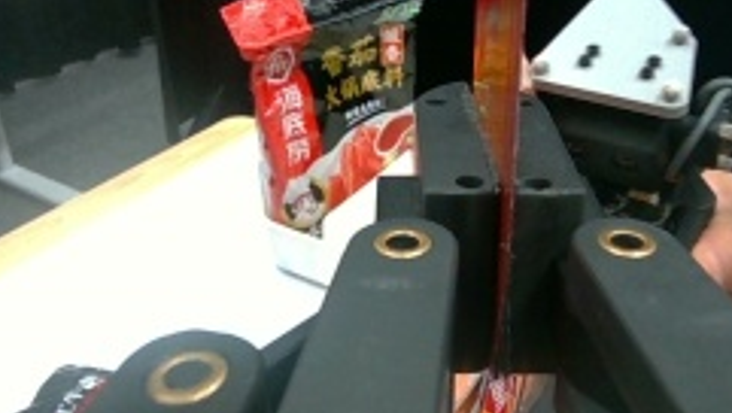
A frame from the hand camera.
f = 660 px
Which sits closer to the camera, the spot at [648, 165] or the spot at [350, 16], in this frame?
The spot at [648, 165].
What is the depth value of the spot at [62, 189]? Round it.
1.8 meters.
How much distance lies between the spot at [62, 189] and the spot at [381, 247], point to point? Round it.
1.9 meters.
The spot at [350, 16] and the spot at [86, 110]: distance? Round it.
2.0 meters.
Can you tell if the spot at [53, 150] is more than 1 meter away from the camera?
Yes.
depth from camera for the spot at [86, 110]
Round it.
2.2 meters.
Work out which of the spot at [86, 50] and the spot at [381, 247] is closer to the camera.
The spot at [381, 247].
